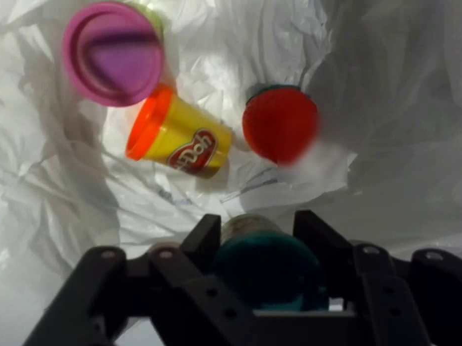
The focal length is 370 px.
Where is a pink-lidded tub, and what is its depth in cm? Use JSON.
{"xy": [113, 54], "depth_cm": 18.3}
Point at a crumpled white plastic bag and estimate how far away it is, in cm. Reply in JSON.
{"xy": [29, 209], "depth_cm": 19.7}
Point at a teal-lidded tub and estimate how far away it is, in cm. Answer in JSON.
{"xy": [268, 268], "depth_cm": 13.6}
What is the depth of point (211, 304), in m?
0.090
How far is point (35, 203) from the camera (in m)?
0.198
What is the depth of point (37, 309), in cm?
38.4
